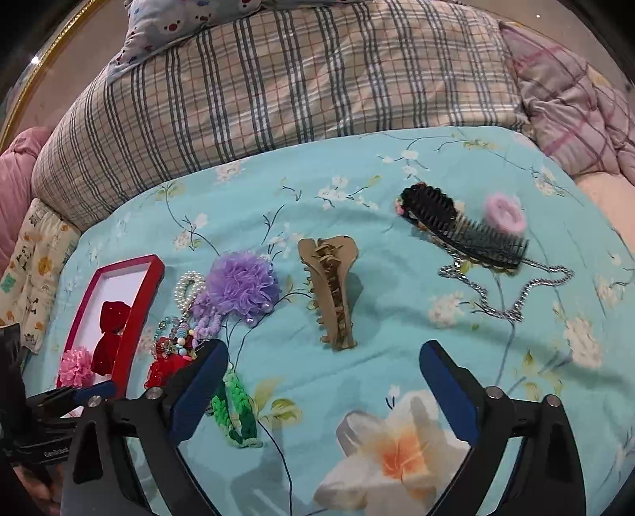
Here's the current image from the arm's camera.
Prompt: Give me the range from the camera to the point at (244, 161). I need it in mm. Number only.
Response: 406

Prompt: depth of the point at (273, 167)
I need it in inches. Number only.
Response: 14.9

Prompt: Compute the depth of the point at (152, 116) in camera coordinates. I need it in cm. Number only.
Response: 32.0

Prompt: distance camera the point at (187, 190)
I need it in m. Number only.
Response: 0.395

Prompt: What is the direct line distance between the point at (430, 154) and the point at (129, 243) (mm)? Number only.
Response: 560

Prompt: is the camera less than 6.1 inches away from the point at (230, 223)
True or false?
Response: False.

